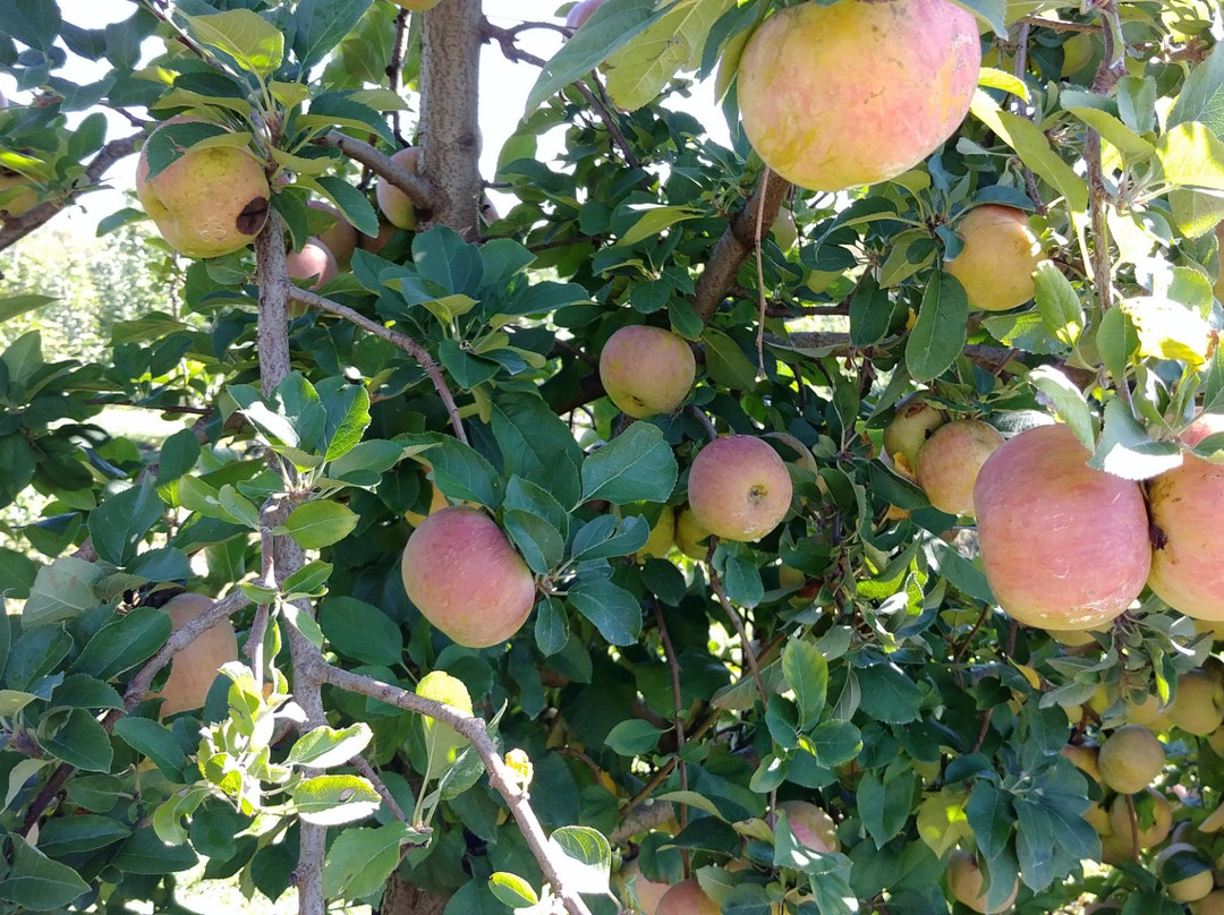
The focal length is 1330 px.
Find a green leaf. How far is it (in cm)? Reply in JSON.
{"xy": [937, 330], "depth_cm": 88.0}
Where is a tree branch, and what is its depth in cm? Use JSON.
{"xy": [394, 340], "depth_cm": 84.4}
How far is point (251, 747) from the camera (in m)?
0.636
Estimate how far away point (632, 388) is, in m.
1.047
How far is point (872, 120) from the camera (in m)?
0.610
